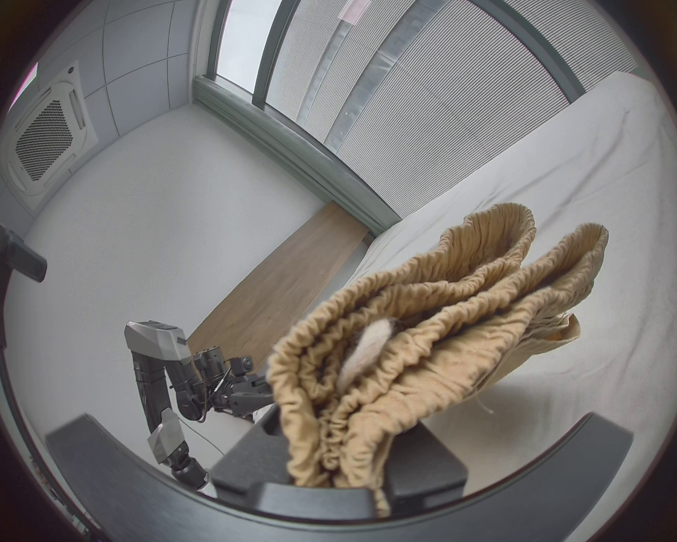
the surface at [287, 254] distance from the surface at [228, 160] (meters) ... 0.953
farther from camera (the surface at [210, 147] vs the surface at [176, 184]) ... surface at [210, 147]
the surface at [287, 254] range from camera (meters) ... 1.125
Euclidean distance the surface at [207, 194] to the surface at [382, 114] (meters) ... 1.256
sensor-to-surface at [228, 160] distance (meters) ... 1.182
the surface at [207, 194]-the surface at [382, 114] closer to camera ... surface at [382, 114]
viewer distance to the surface at [302, 129] (meters) ... 1.228
